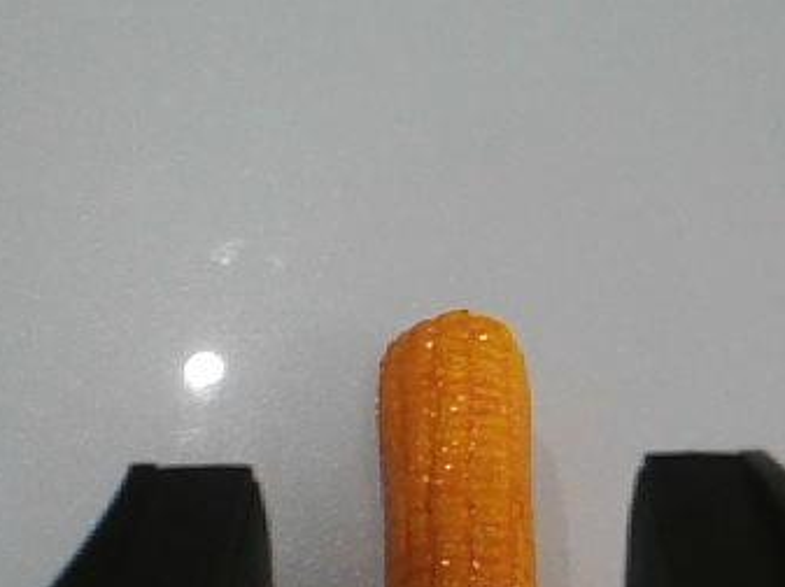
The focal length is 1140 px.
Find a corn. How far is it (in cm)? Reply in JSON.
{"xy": [455, 385], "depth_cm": 31.5}
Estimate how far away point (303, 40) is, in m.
0.462
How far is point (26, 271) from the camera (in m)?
0.397
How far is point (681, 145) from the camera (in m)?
0.425
